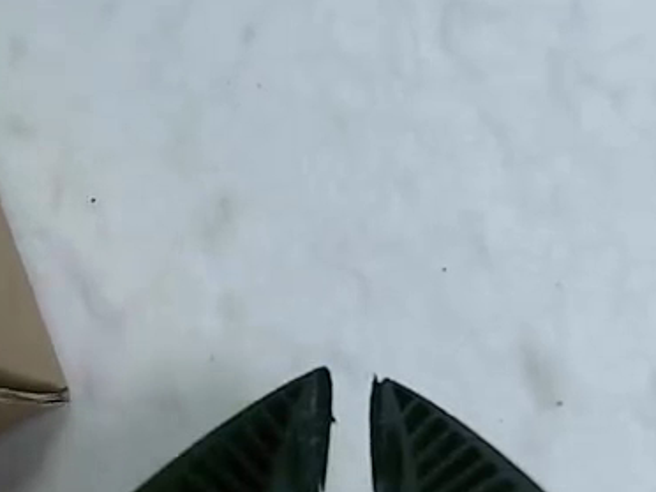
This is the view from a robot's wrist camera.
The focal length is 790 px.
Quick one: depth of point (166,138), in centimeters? The camera is 18.4 centimeters from point (166,138).
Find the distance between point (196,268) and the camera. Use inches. The depth is 6.9 inches.
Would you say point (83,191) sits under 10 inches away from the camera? yep
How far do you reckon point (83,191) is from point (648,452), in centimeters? Approximately 13.2 centimeters.
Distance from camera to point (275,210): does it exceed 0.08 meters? yep
